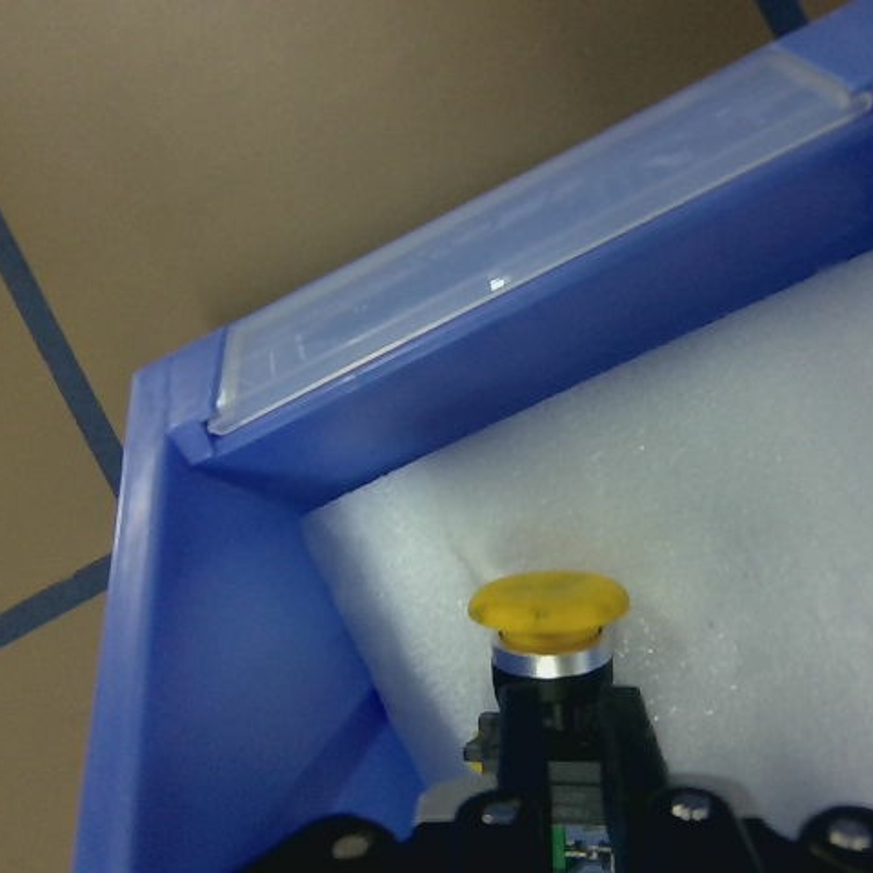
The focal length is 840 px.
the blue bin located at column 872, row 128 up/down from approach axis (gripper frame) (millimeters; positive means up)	+121
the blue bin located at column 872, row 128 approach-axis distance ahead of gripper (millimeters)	28
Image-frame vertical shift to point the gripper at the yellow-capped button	up
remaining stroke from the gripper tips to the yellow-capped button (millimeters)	31
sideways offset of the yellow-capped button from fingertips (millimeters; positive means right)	-1
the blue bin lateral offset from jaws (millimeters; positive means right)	+65
